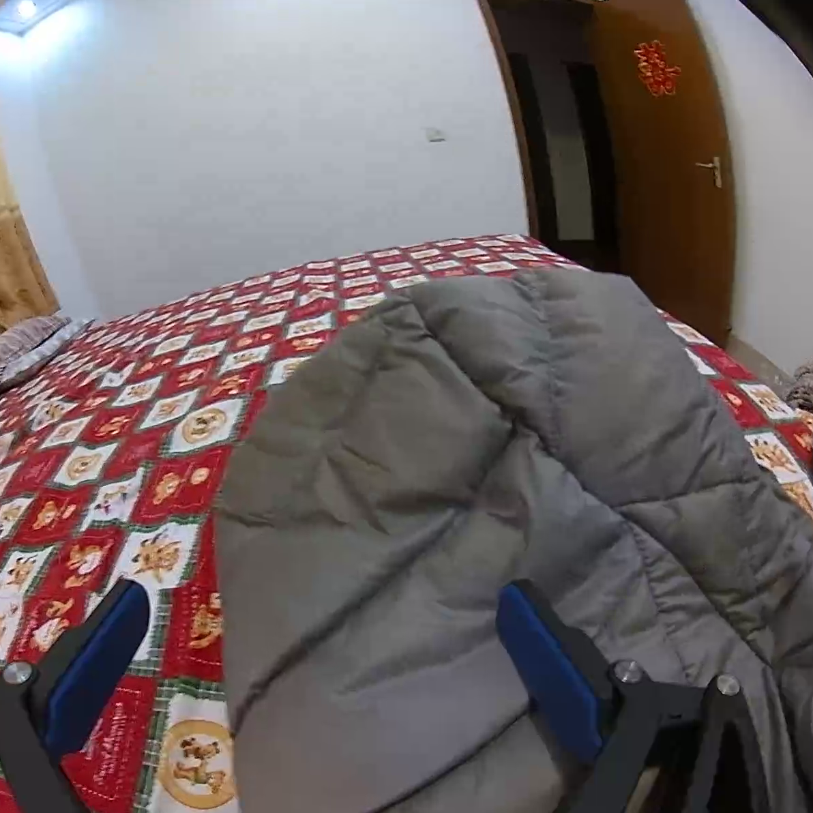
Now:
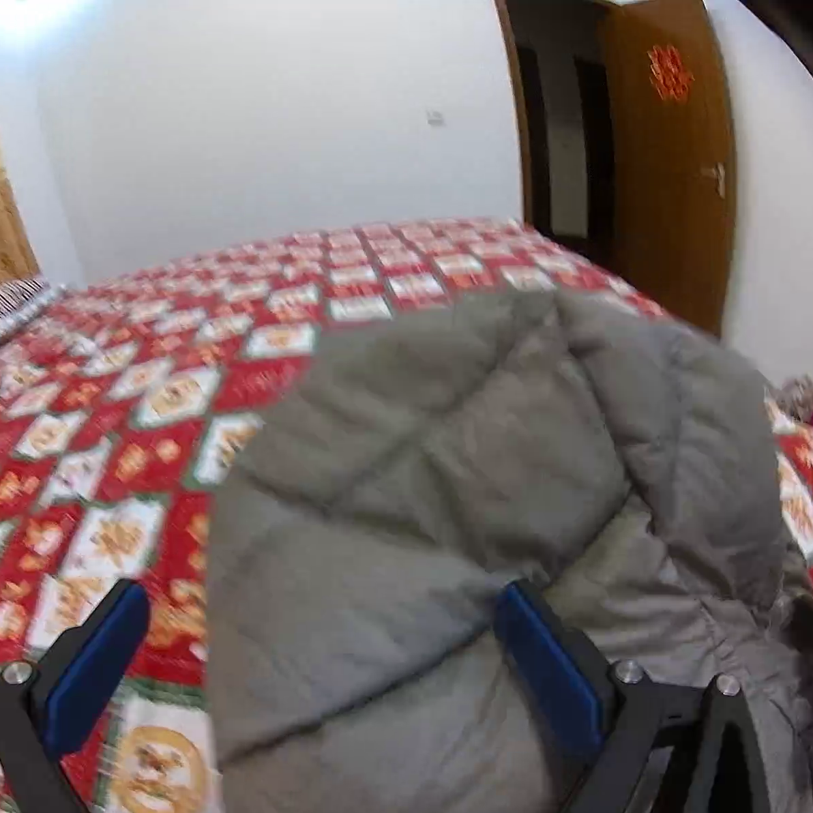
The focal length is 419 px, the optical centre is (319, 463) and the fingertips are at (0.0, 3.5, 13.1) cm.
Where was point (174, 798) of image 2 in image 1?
[214, 783]
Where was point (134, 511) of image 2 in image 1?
[172, 531]
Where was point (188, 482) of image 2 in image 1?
[216, 504]
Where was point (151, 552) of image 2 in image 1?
[188, 567]
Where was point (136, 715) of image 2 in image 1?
[180, 710]
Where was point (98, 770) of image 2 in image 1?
[143, 762]
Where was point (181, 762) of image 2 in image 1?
[220, 750]
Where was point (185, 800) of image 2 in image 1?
[224, 784]
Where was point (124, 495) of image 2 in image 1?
[161, 518]
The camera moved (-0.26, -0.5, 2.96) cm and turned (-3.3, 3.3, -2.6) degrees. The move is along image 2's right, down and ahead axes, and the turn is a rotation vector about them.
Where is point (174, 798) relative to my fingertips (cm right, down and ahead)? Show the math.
Same point in image 1: (214, 783)
Lens distortion: too large to triangulate
Estimated depth ≈ 14.2 cm
Right of the camera ≈ -6.8 cm
Down from the camera ≈ 15.9 cm
From the fingertips = (right, down, depth) - fingertips = (-6.8, 15.9, 14.2) - (0.0, 3.5, 13.1) = (-6.8, 12.4, 1.1) cm
If I closed now, would that point be between the fingertips? no
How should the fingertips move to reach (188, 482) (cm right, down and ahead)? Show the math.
Same point in image 1: (216, 504)
Lens distortion: small
Without the rotation = (216, 504) rotated by (3.3, -3.3, 2.6) degrees = (189, 475)
Parallax in y = 475 - 482 = -7 px, too small to triangulate
Estimated depth ≈ 31.9 cm
Right of the camera ≈ -10.3 cm
Down from the camera ≈ 1.5 cm
From the fingertips = (right, down, depth) - fingertips = (-10.3, 1.5, 31.9) - (0.0, 3.5, 13.1) = (-10.3, -2.0, 18.8) cm
If I closed now, would that point be between the fingertips? no
